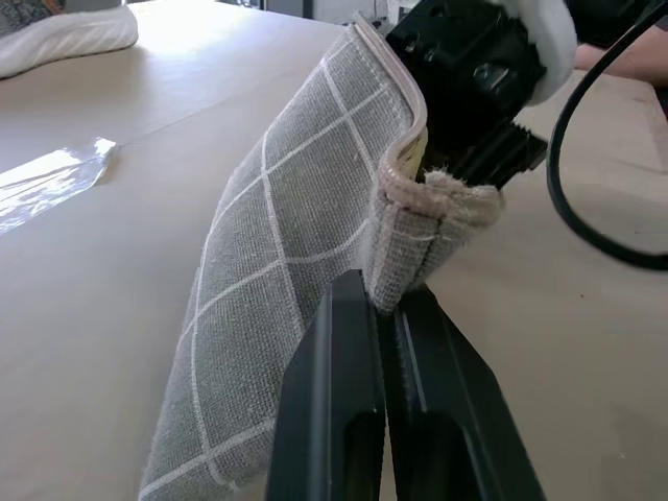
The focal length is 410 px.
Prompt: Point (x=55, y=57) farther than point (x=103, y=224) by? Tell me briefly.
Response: Measured from the camera, point (x=55, y=57) sits behind point (x=103, y=224) by 18.1 centimetres.

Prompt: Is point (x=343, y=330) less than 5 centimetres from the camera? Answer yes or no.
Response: No

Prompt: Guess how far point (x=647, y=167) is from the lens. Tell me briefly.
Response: Point (x=647, y=167) has a depth from the camera of 34.4 centimetres.

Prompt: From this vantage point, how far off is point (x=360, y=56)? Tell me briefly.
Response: The distance between the lens and point (x=360, y=56) is 13.3 centimetres.

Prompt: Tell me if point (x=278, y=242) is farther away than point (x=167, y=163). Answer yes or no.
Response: No

